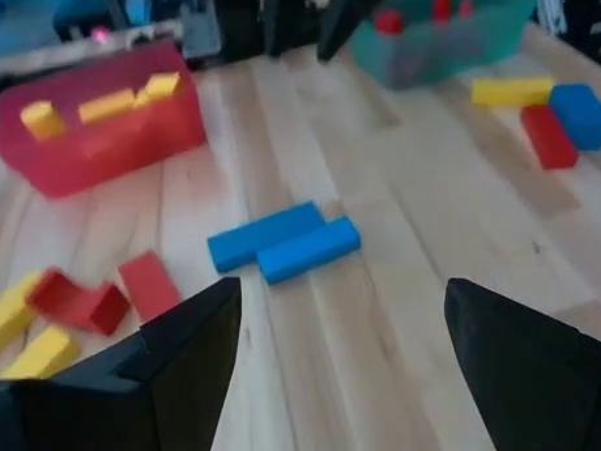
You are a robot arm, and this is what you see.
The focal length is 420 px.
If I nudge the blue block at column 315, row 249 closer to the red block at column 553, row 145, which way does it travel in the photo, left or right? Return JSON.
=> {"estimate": "right"}
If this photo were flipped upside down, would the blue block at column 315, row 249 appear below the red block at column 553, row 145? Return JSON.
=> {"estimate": "no"}
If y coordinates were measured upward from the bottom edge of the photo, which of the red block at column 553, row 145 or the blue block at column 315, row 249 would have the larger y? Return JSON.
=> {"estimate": "the red block"}
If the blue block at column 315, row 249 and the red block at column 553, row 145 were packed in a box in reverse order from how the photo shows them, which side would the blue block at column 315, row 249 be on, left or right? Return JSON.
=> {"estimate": "right"}
